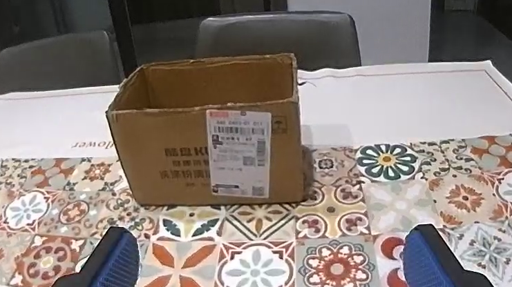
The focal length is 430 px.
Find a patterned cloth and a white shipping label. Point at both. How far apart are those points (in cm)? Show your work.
Patterned cloth: at (510, 208), depth ≈ 47.8 cm
White shipping label: at (238, 136), depth ≈ 49.0 cm
Offset across the image ≈ 36.0 cm
Depth offset = 49.0 - 47.8 = 1.2 cm
Total distance = √(offset across the image² + depth offset²) = √(36.0² + 1.2²) = 36.0 cm
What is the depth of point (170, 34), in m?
3.427
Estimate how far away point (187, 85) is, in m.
0.617
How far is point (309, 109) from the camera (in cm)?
75.4
